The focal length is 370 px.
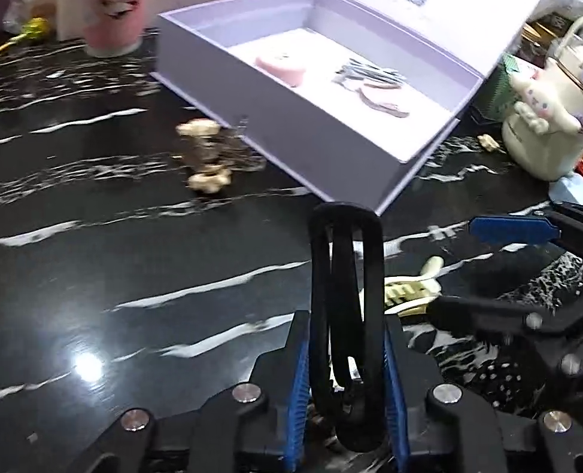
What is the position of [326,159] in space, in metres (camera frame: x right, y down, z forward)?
(0.021, -0.047, 0.223)

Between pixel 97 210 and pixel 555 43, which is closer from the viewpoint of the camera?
pixel 97 210

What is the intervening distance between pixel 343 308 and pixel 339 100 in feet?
0.86

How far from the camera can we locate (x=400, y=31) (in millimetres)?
340

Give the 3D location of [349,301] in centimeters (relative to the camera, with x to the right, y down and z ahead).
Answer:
(1.5, 1.8, 9.6)

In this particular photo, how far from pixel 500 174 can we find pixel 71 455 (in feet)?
1.32

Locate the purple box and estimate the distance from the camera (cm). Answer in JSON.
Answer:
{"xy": [319, 122], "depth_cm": 20.9}

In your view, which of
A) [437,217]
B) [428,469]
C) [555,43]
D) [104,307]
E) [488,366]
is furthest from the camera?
[555,43]

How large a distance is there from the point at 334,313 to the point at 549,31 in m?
0.61

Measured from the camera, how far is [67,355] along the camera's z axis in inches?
5.79

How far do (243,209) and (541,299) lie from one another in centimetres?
23.3

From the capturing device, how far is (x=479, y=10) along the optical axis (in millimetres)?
307

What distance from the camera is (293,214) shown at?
0.23 m

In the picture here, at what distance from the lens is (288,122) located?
0.736 ft

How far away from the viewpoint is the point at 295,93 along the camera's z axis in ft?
0.68

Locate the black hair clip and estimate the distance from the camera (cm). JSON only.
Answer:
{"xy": [344, 302], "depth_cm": 9.7}

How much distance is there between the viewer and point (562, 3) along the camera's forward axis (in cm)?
37.0

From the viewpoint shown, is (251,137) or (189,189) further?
(251,137)

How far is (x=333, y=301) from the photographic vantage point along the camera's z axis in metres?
0.10
